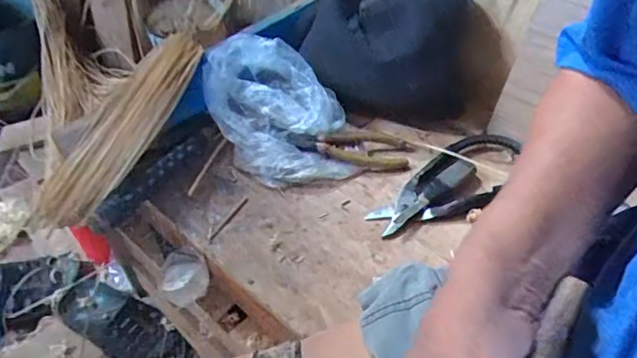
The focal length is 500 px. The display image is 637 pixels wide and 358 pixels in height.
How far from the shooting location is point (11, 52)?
3.892ft

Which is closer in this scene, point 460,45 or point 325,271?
point 325,271

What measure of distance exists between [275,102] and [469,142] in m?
0.251

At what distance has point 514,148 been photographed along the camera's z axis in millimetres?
632

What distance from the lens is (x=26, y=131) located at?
3.644 ft

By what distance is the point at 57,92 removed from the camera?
3.794 ft

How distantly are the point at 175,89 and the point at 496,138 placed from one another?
39.7 cm

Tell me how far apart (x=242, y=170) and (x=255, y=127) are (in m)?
0.057

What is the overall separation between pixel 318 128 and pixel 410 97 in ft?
0.564

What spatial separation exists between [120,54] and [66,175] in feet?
2.430

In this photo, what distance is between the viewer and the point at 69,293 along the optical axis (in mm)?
820

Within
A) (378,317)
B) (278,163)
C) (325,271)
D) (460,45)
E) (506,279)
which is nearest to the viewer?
(506,279)

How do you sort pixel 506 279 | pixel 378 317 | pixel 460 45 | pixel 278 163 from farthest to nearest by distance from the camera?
pixel 460 45, pixel 278 163, pixel 378 317, pixel 506 279

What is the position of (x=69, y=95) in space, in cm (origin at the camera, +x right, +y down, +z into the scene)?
(-57.3, -19.1, 115.1)

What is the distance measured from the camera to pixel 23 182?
1.039m

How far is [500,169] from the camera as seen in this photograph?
2.027 ft

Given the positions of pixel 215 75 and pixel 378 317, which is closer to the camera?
pixel 378 317

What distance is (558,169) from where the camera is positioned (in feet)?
0.978

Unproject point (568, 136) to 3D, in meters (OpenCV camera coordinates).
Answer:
(0.155, -0.026, 0.310)

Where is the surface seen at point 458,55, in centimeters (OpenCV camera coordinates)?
(19.5, -17.2, 69.9)

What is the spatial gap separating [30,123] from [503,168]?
100.4 centimetres

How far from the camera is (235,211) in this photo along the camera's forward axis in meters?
0.570

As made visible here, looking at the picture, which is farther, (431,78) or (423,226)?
(431,78)
